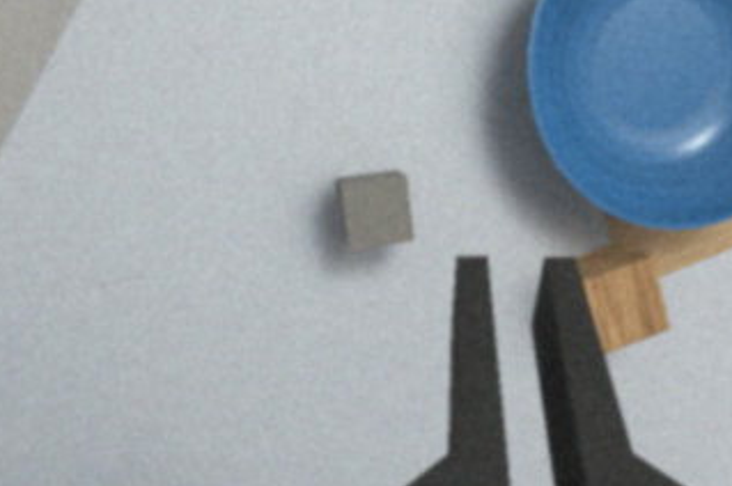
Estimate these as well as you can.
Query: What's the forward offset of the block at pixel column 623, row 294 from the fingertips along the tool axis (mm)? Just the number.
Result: 197
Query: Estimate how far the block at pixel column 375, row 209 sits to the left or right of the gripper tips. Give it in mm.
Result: left 34
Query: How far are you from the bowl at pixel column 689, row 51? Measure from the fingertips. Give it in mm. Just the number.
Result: 369
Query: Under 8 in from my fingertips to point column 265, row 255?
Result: No.
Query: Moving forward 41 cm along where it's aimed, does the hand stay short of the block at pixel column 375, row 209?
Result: No.
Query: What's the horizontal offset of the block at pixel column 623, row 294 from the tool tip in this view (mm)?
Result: right 106
